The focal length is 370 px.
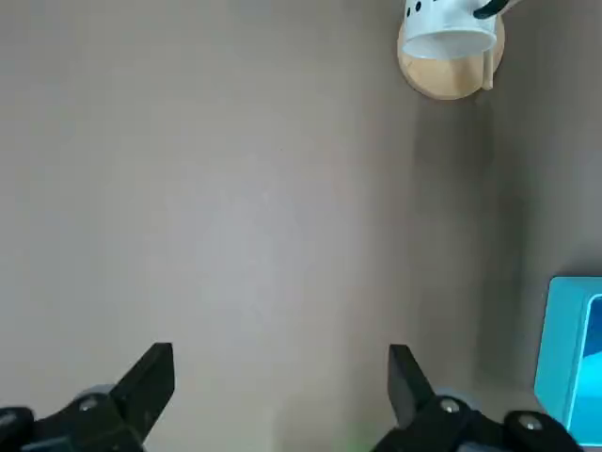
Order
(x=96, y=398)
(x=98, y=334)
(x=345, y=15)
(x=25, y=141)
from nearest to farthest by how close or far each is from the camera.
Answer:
(x=96, y=398) → (x=345, y=15) → (x=25, y=141) → (x=98, y=334)

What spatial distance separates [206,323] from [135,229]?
201mm

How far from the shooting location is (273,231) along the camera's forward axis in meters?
0.600

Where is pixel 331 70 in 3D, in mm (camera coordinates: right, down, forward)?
(44, -243, 548)

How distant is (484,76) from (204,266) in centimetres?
52.6

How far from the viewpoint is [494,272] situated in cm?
60.0

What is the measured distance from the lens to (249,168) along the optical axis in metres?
0.582

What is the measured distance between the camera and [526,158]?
1.844 feet

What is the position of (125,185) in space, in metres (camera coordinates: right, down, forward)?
(-0.290, -0.074, 0.596)

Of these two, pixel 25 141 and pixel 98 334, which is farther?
pixel 98 334

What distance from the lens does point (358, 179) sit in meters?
0.579

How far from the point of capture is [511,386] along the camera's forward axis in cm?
63.9

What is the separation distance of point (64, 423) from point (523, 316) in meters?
0.670

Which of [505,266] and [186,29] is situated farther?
[505,266]

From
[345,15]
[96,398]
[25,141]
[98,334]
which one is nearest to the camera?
[96,398]

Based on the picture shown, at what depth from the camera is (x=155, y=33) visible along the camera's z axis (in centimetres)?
54.7

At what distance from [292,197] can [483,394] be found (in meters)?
0.485

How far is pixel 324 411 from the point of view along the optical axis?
26.10 inches

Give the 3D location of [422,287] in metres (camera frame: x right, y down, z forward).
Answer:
(0.201, 0.094, 0.609)

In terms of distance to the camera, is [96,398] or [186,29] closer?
[96,398]

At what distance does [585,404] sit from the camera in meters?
0.627

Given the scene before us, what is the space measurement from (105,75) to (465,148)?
0.569 metres

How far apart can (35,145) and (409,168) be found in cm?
60.5
